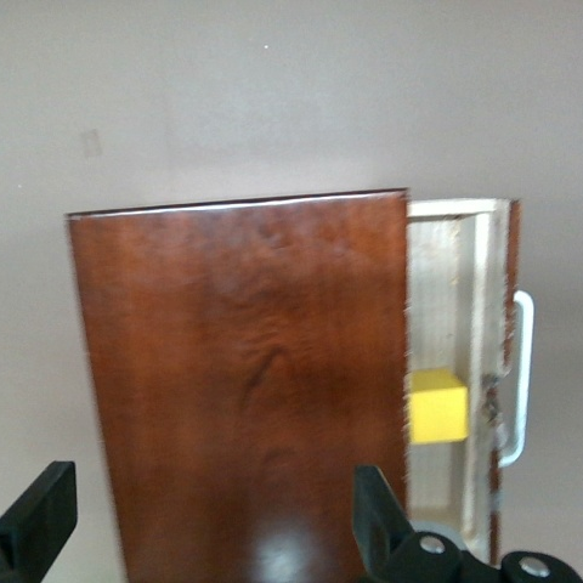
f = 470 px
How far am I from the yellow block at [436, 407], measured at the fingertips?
305 mm
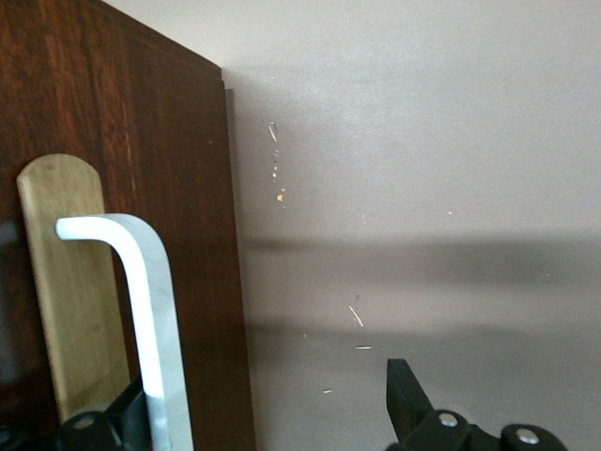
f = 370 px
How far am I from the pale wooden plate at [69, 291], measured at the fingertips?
90 mm
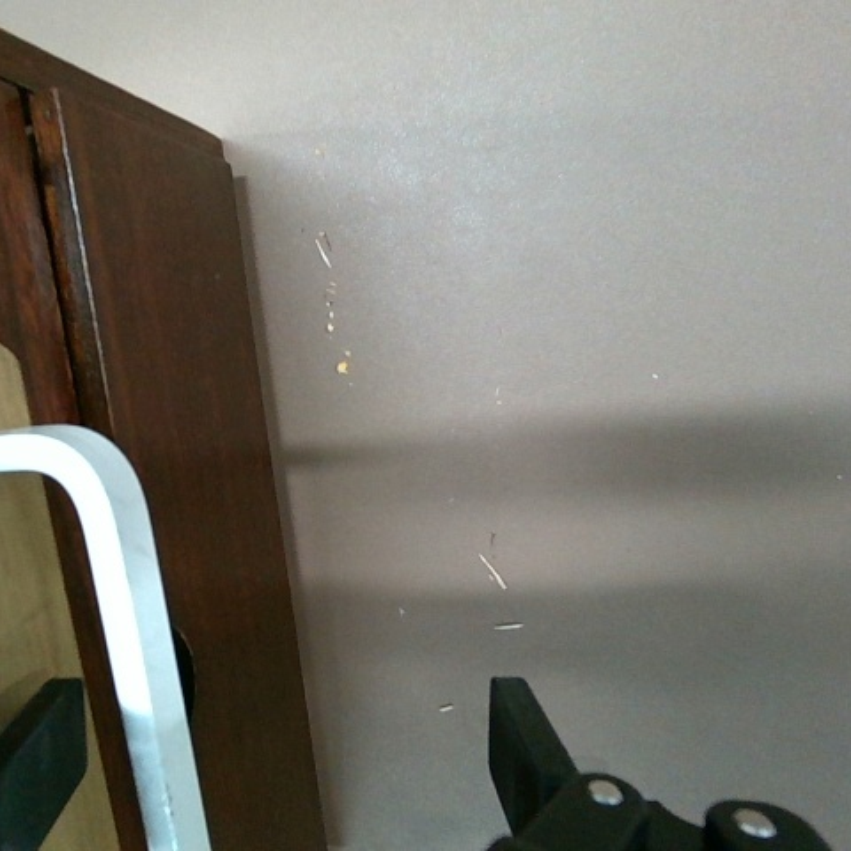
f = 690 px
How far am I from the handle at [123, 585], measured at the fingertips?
54 mm
